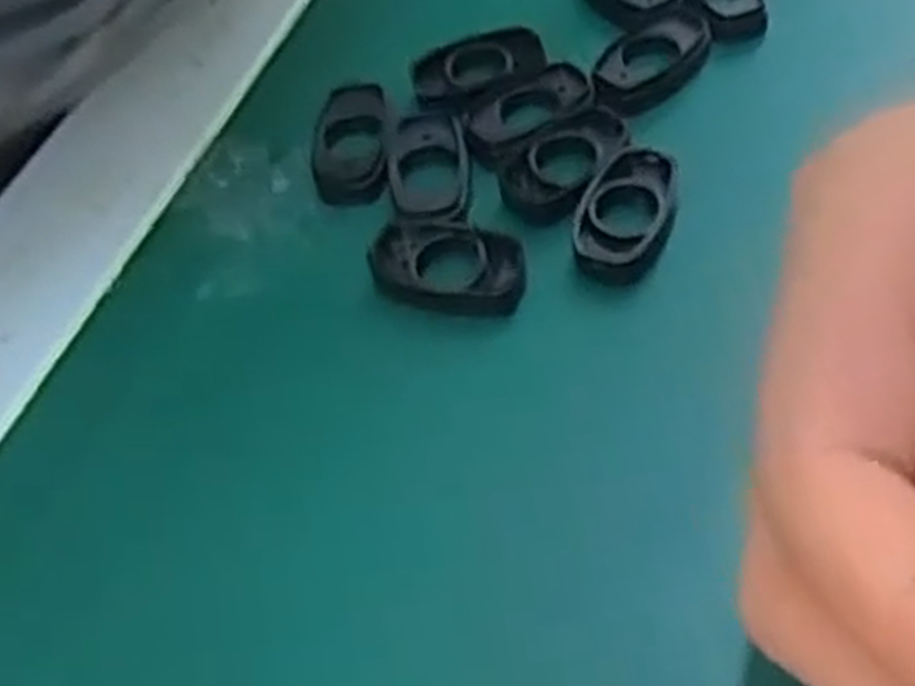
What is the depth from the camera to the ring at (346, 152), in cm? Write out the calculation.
Edges: (353, 83), (346, 205)
True size across the view: about 2.7 cm
Size in the image = sqrt((353 - 346)^2 + (205 - 83)^2) = 122 px
Focal length: about 1220 px
Distance = focal length * true size / size in the image = 1220 * 2.7 / 122 = 27.0 cm
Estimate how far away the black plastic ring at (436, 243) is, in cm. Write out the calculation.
Edges: (369, 266), (526, 269)
True size across the view: about 3.2 cm
Size in the image = sqrt((526 - 369)^2 + (269 - 266)^2) = 157 px
Distance = focal length * true size / size in the image = 1220 * 3.2 / 157 = 24.9 cm
